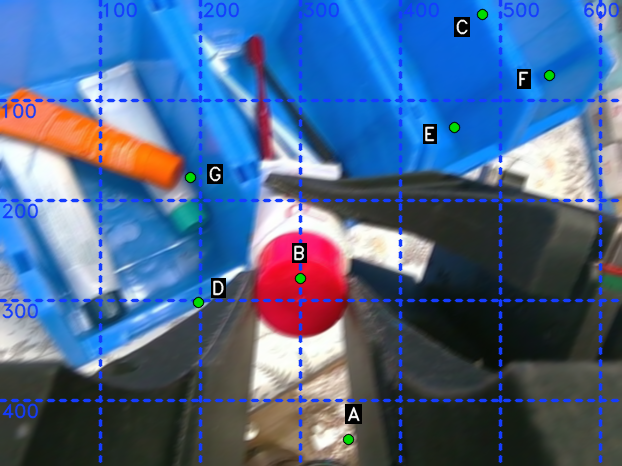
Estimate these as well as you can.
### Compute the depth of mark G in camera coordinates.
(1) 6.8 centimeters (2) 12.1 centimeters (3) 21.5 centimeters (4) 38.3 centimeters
4

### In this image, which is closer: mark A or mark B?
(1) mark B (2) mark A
2

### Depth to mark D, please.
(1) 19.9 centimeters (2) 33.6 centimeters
2

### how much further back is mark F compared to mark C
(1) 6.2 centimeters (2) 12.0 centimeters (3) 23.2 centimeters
2

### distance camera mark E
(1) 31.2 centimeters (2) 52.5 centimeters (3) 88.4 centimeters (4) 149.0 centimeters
2

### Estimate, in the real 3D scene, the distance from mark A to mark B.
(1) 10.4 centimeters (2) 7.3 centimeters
2

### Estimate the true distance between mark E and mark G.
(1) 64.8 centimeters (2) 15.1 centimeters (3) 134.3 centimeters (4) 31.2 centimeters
4

